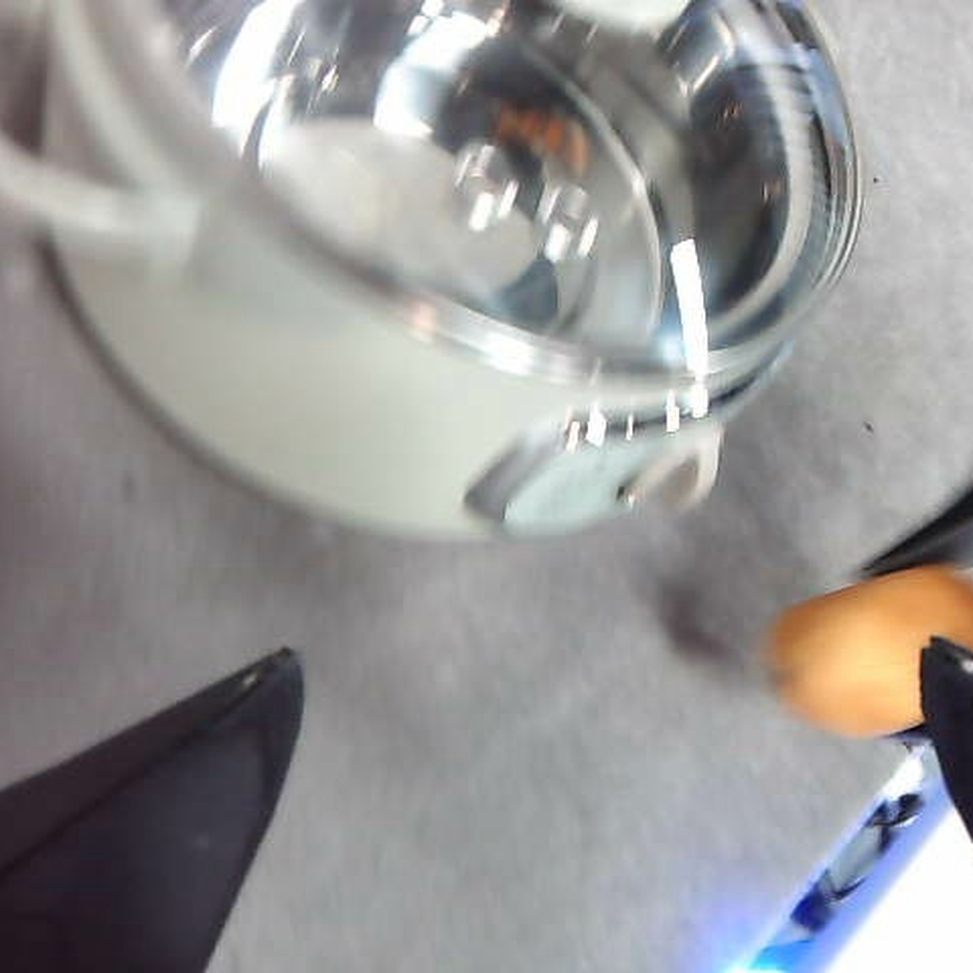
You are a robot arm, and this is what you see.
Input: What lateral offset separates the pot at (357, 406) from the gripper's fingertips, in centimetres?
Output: left by 6.7
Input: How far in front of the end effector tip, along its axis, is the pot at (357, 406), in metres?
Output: 0.120
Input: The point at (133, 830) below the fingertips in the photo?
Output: yes
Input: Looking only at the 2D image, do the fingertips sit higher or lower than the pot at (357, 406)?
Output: lower
